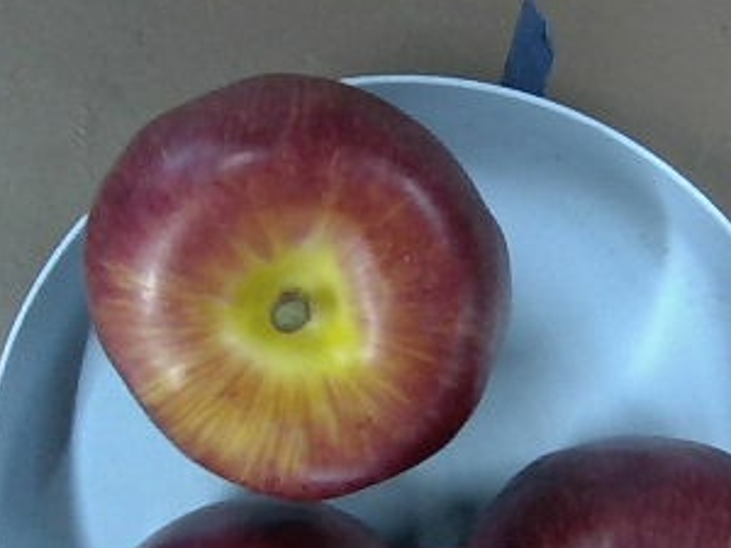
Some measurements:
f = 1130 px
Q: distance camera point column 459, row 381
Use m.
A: 0.193
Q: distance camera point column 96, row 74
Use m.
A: 0.256
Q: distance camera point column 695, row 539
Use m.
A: 0.194
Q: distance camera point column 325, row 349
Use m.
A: 0.190
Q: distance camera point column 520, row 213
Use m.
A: 0.252
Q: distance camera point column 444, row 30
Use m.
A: 0.251
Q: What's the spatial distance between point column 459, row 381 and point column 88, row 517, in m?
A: 0.113
